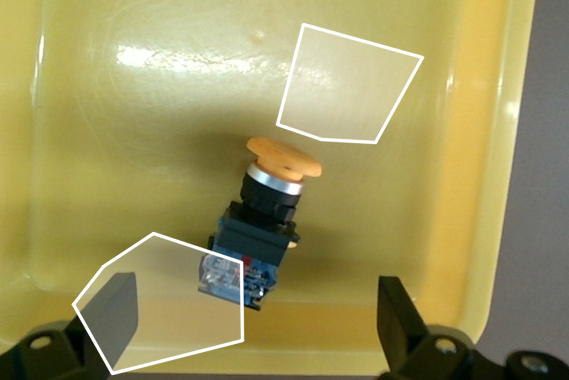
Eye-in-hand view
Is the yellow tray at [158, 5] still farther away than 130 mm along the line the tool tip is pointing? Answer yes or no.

No.

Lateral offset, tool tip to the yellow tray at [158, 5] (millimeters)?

Left by 54 mm.

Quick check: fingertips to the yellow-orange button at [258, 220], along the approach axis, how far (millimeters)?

37 mm.

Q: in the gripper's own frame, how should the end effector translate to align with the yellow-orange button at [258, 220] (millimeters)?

Left by 3 mm / up by 15 mm.

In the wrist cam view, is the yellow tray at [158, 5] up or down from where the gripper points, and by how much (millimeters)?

Up by 119 mm.

